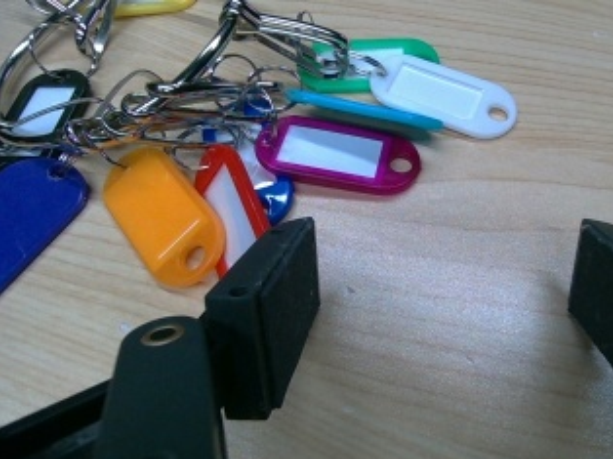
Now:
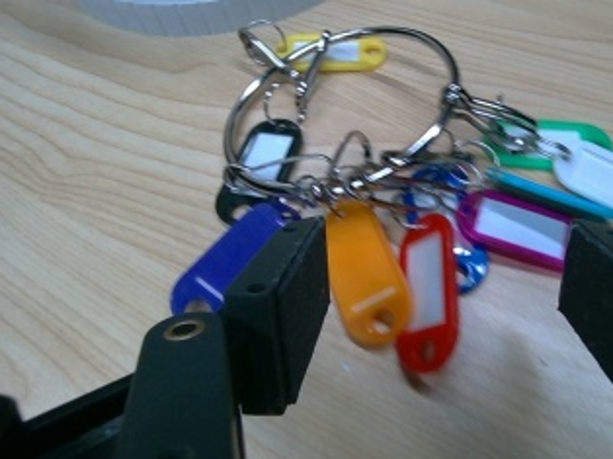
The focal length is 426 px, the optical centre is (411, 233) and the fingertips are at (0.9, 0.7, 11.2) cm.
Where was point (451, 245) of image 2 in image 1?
[247, 179]
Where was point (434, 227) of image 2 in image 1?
[220, 162]
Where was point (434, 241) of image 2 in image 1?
[226, 177]
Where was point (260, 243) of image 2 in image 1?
[20, 204]
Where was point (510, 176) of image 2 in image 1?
[316, 98]
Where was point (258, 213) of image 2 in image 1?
[18, 171]
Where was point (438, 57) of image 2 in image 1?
out of view
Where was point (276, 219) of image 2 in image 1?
[46, 176]
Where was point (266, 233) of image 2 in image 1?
[28, 192]
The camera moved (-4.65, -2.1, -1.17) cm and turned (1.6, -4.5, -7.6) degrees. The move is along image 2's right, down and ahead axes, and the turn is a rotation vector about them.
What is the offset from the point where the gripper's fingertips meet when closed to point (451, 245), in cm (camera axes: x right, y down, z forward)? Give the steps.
In image 1: (247, 179)
Lens distortion: small
With the camera's turn undone = (247, 179) rotated by (-1.6, 4.5, 7.6) degrees = (292, 174)
Shift in x = 292 - 451 = -159 px
Pixels from centre = 292 - 411 = -119 px
Depth = (focal length * move right - pixels from centre * move ahead) / shift = (426 * (-4.65) - (-119) * (-1.17)) / (-159) = (-1980.9 - 139.23) / (-159) = -2120.13 / (-159) = 13.3 cm
Right of the camera = (x - centre x) * depth / focal length = (451 - 411) * 13.3 / 426 = 1.2 cm
Down from the camera = (y - centre y) * depth / focal length = (245 - 233) * 13.3 / 426 = 0.4 cm
Offset = (right, down, depth) - fingertips = (1.2, 0.4, 13.3) - (0.9, 0.7, 11.2) = (0.3, -0.3, 2.1) cm
Would closing now pinch that exact spot? no
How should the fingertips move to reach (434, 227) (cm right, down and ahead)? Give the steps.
In image 1: (220, 162)
Lens distortion: small
With the camera's turn undone = (220, 162) rotated by (-1.6, 4.5, 7.6) degrees = (269, 155)
Shift in x = 269 - 434 = -165 px
Pixels from centre = 269 - 411 = -142 px
Depth = (focal length * move right - pixels from centre * move ahead) / shift = (426 * (-4.65) - (-142) * (-1.17)) / (-165) = (-1980.9 - 166.14) / (-165) = -2147.04 / (-165) = 13.0 cm
Right of the camera = (x - centre x) * depth / focal length = (434 - 411) * 13.0 / 426 = 0.7 cm
Down from the camera = (y - centre y) * depth / focal length = (227 - 233) * 13.0 / 426 = -0.2 cm
Offset = (right, down, depth) - fingertips = (0.7, -0.2, 13.0) - (0.9, 0.7, 11.2) = (-0.2, -0.9, 1.8) cm
Would closing now pinch that exact spot? no
